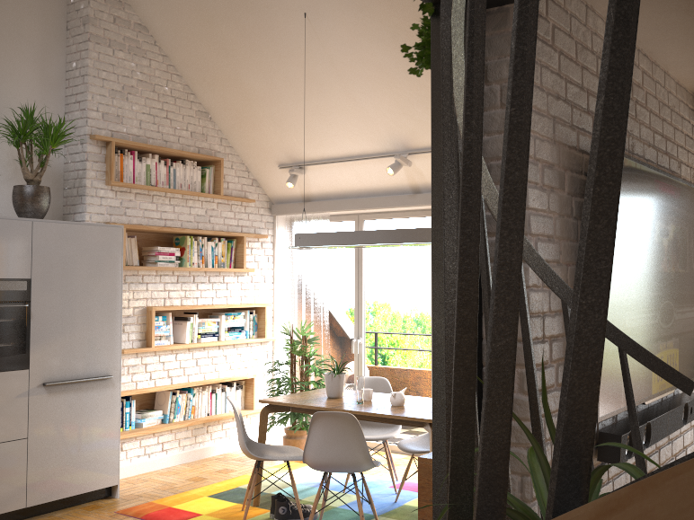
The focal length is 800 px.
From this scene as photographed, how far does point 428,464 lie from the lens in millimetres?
2791

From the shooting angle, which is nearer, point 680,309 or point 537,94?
point 537,94

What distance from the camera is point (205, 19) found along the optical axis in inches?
253

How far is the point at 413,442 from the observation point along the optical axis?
5718 mm

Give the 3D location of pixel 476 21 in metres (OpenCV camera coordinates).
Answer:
(0.20, -0.36, 1.20)

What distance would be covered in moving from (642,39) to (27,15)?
16.1 ft

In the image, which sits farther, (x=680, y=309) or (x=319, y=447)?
(x=319, y=447)

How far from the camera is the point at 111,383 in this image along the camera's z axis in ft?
19.1

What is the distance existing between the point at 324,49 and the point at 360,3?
0.60 meters

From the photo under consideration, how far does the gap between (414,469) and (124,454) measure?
241 cm

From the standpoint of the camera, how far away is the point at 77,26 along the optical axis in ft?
20.9

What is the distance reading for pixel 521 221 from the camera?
3.50ft

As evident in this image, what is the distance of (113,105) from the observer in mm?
6473

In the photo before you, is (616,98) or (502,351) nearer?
(616,98)

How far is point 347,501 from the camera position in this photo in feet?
18.8

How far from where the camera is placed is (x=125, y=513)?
5.47 m

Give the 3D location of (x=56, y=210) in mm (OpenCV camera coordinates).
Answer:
(-2319, -395, 6356)

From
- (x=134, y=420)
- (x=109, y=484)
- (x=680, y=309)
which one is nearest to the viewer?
(x=680, y=309)

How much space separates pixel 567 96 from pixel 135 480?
5.16 metres

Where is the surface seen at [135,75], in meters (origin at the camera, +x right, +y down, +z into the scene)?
(-1.78, -1.55, 6.65)

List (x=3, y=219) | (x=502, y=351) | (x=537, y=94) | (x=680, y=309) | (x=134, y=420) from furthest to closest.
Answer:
(x=134, y=420)
(x=3, y=219)
(x=680, y=309)
(x=537, y=94)
(x=502, y=351)

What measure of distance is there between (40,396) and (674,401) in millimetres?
4009

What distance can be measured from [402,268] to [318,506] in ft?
8.48
